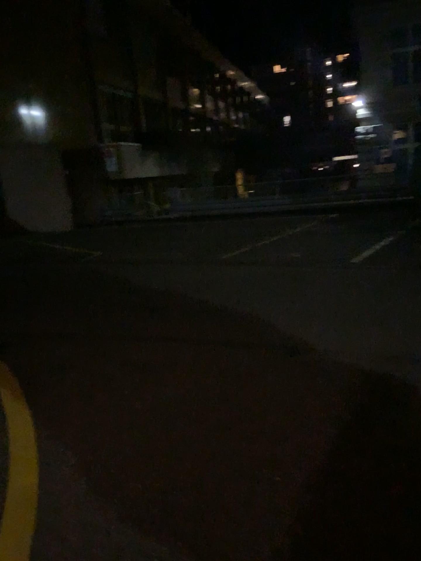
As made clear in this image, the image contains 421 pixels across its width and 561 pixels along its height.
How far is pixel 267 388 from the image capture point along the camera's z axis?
338cm

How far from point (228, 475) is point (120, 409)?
106 cm

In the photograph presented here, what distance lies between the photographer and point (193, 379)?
11.9 ft

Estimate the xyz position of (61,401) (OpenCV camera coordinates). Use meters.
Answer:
(-1.07, 0.92, 3.38)

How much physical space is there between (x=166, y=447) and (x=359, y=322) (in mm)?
2663

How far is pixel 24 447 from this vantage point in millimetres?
2779

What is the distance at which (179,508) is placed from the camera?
2.17 meters

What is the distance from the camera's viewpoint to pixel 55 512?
7.20 ft

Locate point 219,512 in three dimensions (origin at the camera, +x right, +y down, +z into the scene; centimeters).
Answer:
(4, 109, 213)

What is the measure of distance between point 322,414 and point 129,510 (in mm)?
1351

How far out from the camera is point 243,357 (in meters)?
4.01

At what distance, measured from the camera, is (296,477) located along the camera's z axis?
2.34 metres

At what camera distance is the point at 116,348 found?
450cm

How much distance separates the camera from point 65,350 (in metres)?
4.55

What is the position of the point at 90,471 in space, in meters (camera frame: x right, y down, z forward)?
(-0.64, 1.05, 2.50)
